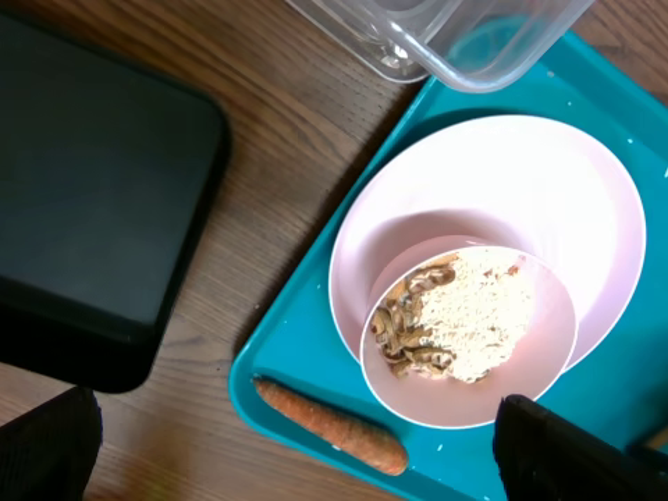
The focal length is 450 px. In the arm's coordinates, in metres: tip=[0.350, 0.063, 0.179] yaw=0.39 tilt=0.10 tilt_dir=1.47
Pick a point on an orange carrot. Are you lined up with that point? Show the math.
Orange carrot: at (358, 437)
Going straight down, the gripper lands at: (284, 194)
Error right in the picture ~ 0.051 m
Error up in the picture ~ -0.169 m
Picture right, in the arm's axes = (cos(yaw), sin(yaw)) = (cos(0.39), sin(0.39)) = (0.925, 0.380)
Picture up, in the arm's axes = (-sin(yaw), cos(yaw)) = (-0.380, 0.925)
Move = error right * picture right + error up * picture up = 0.051 * (0.925, 0.380) + (-0.169) * (-0.380, 0.925) = (0.111, -0.137) m
Target = tip + move = (0.350, 0.063) + (0.111, -0.137) = (0.461, -0.074) m
Distance to move = sqrt(0.111**2 + (-0.137)**2) = 0.176 m
Lined up (within 0.02 m)? 0.176 >= 0.02, so no
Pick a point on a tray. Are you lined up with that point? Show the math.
Tray: at (667, 356)
Going straight down, the gripper lands at: (284, 194)
Error right in the picture ~ 0.273 m
Error up in the picture ~ -0.119 m
Picture right, in the arm's axes = (cos(yaw), sin(yaw)) = (cos(0.39), sin(0.39)) = (0.925, 0.380)
Picture up, in the arm's axes = (-sin(yaw), cos(yaw)) = (-0.380, 0.925)
Move = error right * picture right + error up * picture up = 0.273 * (0.925, 0.380) + (-0.119) * (-0.380, 0.925) = (0.298, -0.006) m
Target = tip + move = (0.350, 0.063) + (0.298, -0.006) = (0.648, 0.057) m
Distance to move = sqrt(0.298**2 + (-0.006)**2) = 0.298 m
Lined up (within 0.02 m)? 0.298 >= 0.02, so no
